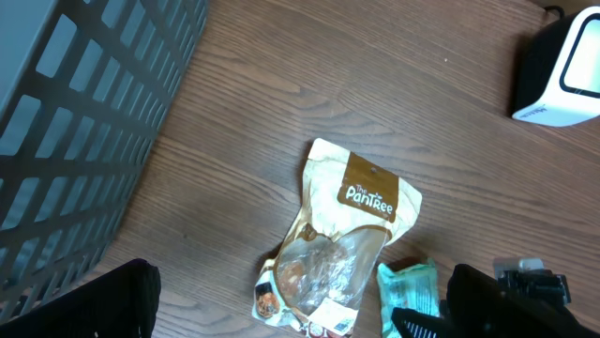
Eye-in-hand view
The gripper is lined up with the teal packet once it moves 127 mm right and 204 mm down.
The distance from the fingertips to the snack pouch at 361,203 is 245 mm.
The teal packet lies at roughly 354 mm from the camera.
